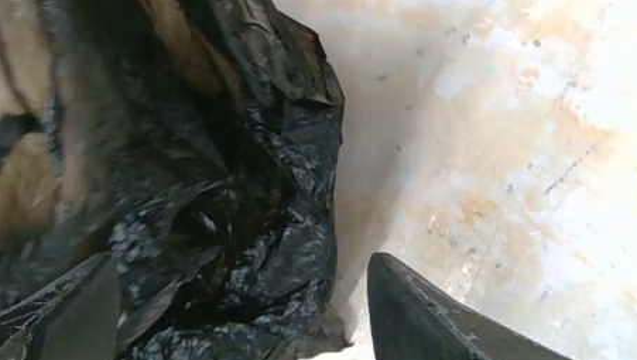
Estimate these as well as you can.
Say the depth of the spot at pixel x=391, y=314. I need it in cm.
12.7 cm

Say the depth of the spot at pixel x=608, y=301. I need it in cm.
23.1 cm

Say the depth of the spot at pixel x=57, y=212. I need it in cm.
15.9 cm

